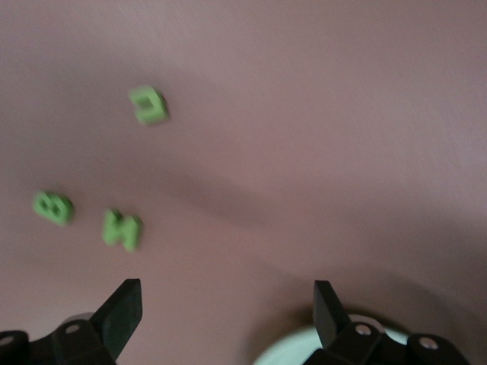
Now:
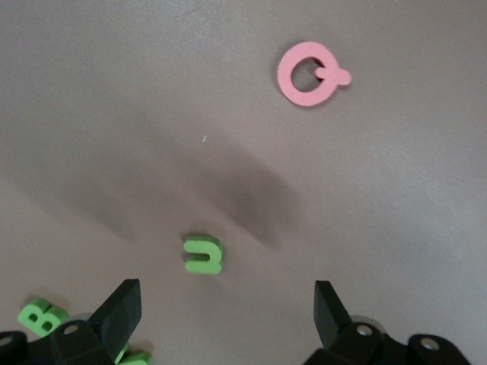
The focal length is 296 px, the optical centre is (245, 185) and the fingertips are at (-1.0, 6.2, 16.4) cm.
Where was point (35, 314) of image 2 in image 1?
[45, 202]
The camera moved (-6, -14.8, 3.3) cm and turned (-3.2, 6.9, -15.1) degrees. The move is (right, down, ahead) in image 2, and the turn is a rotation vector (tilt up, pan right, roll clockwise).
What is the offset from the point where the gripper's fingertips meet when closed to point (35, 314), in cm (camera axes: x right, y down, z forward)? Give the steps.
Same point in image 1: (45, 202)
Lens distortion: small
With the camera's turn undone = (45, 202) rotated by (3.2, -6.9, 15.1) degrees = (-7, 124)
Disparity in y = 124 − 314 = -190 px
Pixels from centre = 124 − 185 = -61 px
Depth = (focal length × move down − pixels from centre × move ahead) / disparity = (296 × (-14.8) − (-61) × 3.3) / (-190) = (-4380.8 − (-201.3)) / (-190) = -4179.5 / (-190) = 22.0 cm
Right of the camera ≈ -15.8 cm
Down from the camera ≈ 9.7 cm
From the fingertips = (right, down, depth) − fingertips = (-15.8, 9.7, 22.0) − (-1.0, 6.2, 16.4) = (-14.8, 3.5, 5.6) cm
If I closed now, would that point be between the fingertips? no
